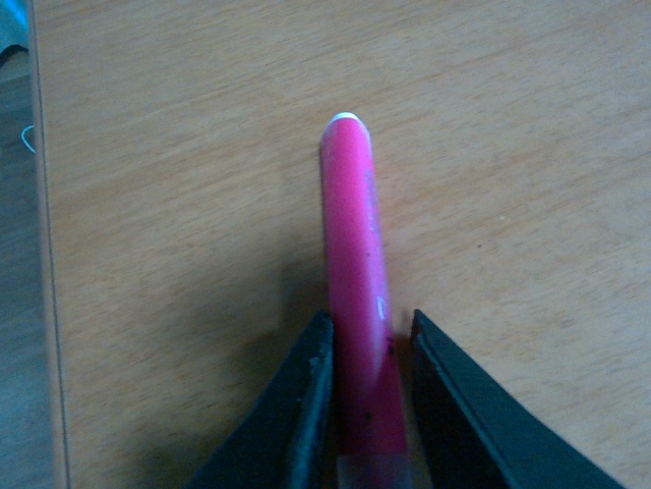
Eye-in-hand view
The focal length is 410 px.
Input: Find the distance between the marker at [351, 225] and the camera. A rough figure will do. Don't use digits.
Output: one hundred four millimetres
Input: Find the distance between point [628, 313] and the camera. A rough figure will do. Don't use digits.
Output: one hundred eight millimetres
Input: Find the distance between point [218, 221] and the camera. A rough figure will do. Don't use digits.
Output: one hundred thirty-one millimetres
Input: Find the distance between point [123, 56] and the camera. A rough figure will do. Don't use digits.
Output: one hundred seventy-five millimetres
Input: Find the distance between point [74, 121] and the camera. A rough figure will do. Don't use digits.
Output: one hundred fifty-eight millimetres
